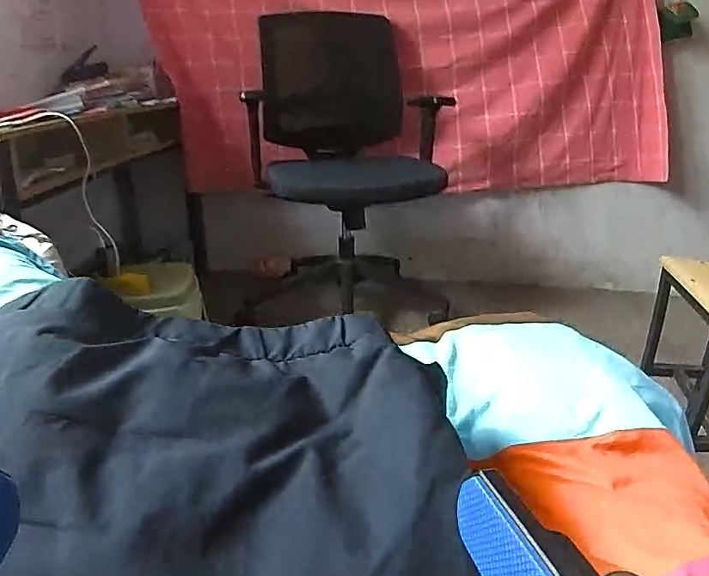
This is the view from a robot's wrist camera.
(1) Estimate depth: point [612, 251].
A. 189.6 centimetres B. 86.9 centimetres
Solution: A.
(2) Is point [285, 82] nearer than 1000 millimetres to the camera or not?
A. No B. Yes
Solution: A.
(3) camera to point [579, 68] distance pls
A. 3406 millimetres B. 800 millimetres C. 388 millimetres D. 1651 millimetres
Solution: D.
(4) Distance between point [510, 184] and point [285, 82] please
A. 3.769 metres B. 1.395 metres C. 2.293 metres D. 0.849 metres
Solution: D.
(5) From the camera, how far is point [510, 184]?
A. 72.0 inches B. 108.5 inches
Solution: A.
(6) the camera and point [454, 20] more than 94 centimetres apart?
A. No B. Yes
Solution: B.
